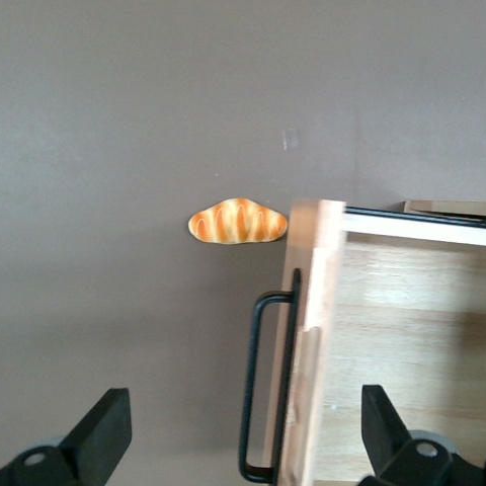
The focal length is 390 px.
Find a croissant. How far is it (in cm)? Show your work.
Location: (237, 220)
Opposite edges: (188, 221), (287, 221)
Span in pixels = 287 - 188 = 99 px
True span ≈ 13.5 cm
Distance from the camera = focal length · true span / span in pixels = 390 · 13.5 / 99 = 53.2 cm
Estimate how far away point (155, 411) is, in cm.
59.4
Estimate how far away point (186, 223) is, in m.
0.561
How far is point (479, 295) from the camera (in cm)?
38.6
